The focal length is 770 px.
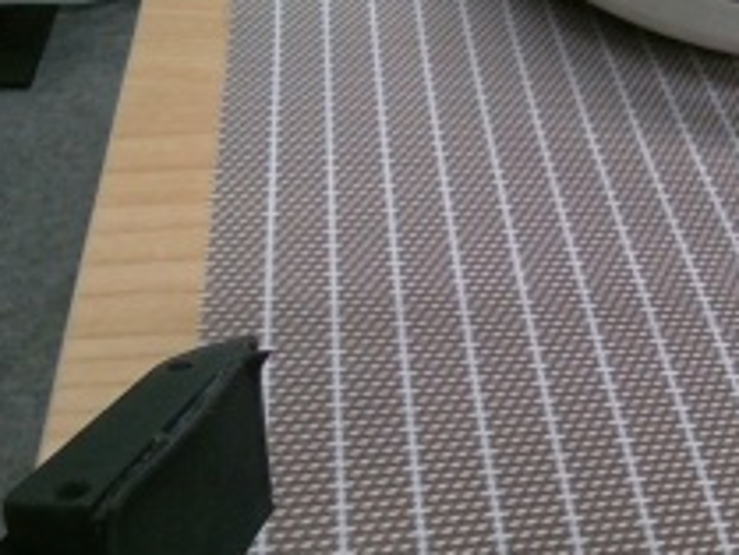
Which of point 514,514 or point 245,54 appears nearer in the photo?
point 514,514

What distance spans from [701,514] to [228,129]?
0.134 m

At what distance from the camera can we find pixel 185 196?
0.575 ft

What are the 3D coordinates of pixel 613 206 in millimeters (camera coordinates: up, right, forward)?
(16, 56, 170)

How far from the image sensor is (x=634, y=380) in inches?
5.51

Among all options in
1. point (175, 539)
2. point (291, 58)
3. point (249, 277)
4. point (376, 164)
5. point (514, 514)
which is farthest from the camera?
point (291, 58)

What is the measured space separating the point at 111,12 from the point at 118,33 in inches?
2.50

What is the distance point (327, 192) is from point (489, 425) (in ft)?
0.220

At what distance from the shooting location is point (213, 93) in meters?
0.198

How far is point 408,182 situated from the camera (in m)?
0.177

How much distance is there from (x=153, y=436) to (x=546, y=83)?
6.14 inches

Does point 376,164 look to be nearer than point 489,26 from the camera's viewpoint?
Yes

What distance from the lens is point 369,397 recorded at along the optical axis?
0.462 feet

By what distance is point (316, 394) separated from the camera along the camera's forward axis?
14.2 cm

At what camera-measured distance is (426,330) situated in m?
0.150

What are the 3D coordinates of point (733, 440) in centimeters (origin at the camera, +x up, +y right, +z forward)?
(-3.0, 6.7, 13.1)

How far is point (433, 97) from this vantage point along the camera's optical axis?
19.6cm

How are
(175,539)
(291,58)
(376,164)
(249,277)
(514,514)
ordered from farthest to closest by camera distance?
(291,58) > (376,164) > (249,277) > (514,514) > (175,539)

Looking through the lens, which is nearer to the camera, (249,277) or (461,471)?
(461,471)

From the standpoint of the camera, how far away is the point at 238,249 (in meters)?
0.165

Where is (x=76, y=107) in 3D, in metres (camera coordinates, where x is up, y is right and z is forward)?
(0.243, -0.417, 1.228)

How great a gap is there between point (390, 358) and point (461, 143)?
64 millimetres

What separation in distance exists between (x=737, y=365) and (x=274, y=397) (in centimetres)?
8.9
